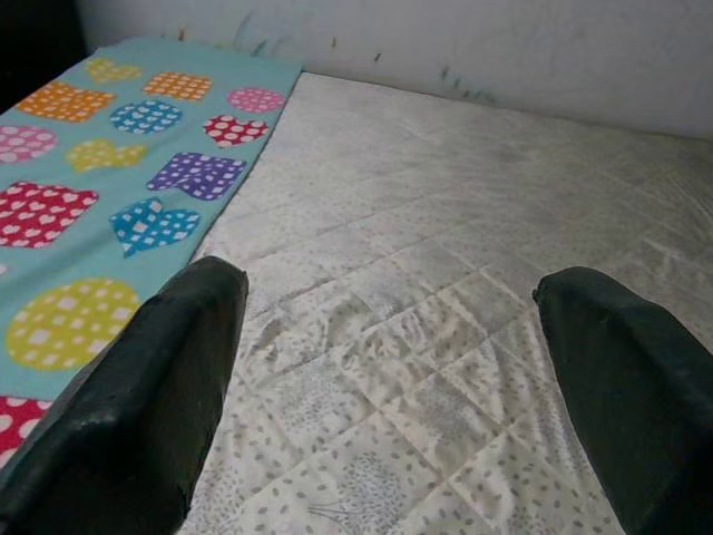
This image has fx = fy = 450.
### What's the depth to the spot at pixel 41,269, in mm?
567 mm

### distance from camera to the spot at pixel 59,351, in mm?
489 mm

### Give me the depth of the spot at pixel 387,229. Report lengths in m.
0.744 m

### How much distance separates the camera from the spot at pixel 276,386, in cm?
50.3 cm

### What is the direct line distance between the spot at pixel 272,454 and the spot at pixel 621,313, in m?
0.431 m

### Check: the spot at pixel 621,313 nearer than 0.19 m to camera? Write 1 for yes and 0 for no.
1

